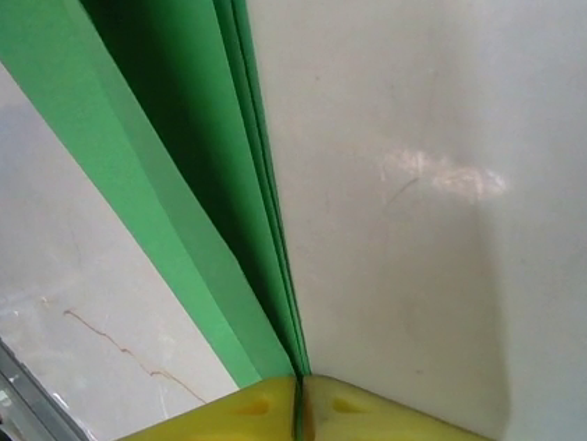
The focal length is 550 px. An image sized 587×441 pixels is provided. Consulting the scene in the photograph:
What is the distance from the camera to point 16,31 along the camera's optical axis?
4.87 inches

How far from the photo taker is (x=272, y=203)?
81 millimetres

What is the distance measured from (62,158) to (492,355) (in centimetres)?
10.8

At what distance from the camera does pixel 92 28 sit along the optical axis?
95 mm

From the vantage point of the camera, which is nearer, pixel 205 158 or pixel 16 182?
pixel 205 158

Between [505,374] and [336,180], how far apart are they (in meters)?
0.031

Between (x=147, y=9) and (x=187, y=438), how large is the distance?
0.205 feet

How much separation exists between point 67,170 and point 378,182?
93mm

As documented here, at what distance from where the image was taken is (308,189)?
0.247 ft

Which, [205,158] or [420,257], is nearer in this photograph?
[420,257]

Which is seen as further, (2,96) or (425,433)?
(2,96)

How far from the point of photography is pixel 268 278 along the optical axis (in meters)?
0.088

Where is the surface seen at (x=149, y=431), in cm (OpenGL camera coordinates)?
(-1.9, -2.8, -7.3)

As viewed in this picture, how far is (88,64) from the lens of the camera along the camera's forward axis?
107 mm

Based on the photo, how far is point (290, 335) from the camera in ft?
0.294

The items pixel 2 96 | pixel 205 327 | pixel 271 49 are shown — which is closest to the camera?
pixel 271 49

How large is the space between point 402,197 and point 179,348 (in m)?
0.077

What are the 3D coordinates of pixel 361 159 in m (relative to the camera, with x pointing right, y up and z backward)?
(0.008, 0.007, -0.067)

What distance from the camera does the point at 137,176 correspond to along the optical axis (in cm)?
10.9

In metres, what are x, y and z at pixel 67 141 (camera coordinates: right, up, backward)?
(-0.052, 0.018, -0.126)

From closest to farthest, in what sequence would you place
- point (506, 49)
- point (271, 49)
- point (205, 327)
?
point (506, 49)
point (271, 49)
point (205, 327)

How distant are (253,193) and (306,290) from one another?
1.7 centimetres

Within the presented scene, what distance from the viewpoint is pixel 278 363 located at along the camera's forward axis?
95mm
